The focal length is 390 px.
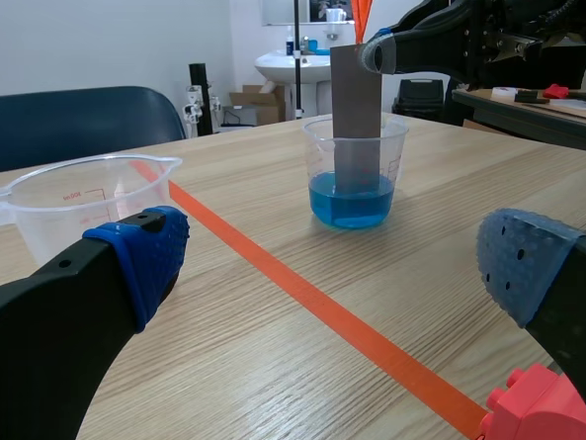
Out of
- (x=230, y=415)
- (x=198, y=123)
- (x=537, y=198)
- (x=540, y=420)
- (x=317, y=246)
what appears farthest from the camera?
(x=198, y=123)

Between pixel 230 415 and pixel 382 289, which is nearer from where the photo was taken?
pixel 230 415

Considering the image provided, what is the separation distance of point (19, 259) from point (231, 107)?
238.3cm

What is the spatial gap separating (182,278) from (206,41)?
2385 mm

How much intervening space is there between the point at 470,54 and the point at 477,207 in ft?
0.507

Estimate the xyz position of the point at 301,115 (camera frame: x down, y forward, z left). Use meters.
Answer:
(-0.570, 2.133, -0.049)

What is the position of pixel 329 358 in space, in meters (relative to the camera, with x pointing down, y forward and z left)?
(0.078, 0.216, -0.021)

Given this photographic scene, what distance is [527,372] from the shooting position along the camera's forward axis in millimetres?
151

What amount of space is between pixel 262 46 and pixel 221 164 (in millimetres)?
2206

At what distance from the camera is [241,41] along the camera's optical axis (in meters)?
2.531

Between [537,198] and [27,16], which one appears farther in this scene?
[27,16]

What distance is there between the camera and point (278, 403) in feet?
0.619

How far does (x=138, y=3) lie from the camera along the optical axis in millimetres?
1921

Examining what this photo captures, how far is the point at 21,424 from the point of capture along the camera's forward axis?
6.0cm

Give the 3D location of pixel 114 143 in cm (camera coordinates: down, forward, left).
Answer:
(-13.0, 66.5, 30.4)

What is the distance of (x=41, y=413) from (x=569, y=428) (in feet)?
0.490

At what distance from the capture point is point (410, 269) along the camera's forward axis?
0.298 meters

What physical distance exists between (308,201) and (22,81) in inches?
69.69

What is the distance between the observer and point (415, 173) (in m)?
0.493

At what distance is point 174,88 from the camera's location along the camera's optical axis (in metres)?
2.215

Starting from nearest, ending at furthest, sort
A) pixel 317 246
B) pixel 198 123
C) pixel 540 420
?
1. pixel 540 420
2. pixel 317 246
3. pixel 198 123

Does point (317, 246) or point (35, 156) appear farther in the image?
point (35, 156)

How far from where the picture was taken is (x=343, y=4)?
2.339 m
